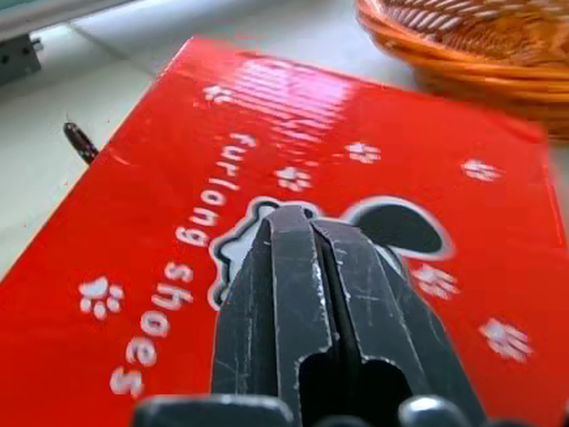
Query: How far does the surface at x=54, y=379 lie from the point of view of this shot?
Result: It's about 12.3 centimeters away.
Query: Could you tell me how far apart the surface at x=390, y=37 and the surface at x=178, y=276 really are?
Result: Roughly 21.4 centimeters.
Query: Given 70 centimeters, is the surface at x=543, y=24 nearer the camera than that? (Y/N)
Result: Y.
